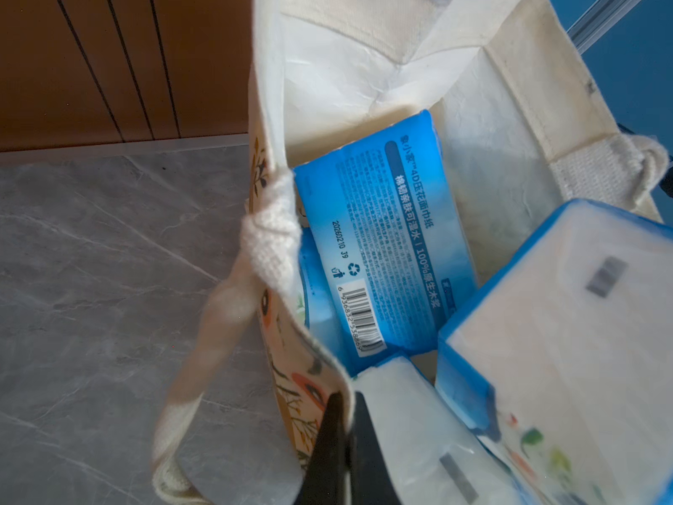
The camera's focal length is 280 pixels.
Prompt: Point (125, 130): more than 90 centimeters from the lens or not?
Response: No

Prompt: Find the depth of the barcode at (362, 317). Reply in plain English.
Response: The barcode at (362, 317) lies at roughly 18.6 centimeters from the camera.

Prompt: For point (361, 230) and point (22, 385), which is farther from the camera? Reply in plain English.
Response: Ranking point (361, 230) and point (22, 385) by depth, the farther comes out as point (22, 385).

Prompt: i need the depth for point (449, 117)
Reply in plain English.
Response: The camera is separated from point (449, 117) by 18.7 centimeters.

